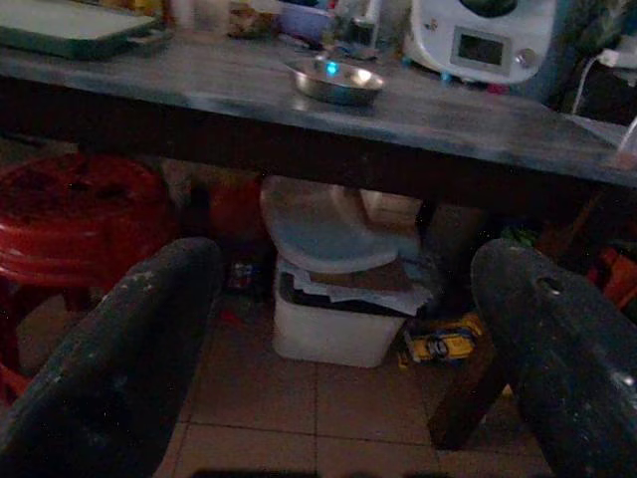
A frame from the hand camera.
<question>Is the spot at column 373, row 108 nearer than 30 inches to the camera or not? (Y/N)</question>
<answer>Y.</answer>
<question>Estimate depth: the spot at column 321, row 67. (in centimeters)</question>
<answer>58.4 centimeters.</answer>
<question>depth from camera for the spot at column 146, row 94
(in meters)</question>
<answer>0.439 meters.</answer>
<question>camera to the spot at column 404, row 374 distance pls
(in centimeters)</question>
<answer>109.4 centimeters.</answer>
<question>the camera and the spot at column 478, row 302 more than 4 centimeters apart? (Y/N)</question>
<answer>Y.</answer>
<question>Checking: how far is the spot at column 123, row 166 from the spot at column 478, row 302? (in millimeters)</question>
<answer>820 millimeters.</answer>
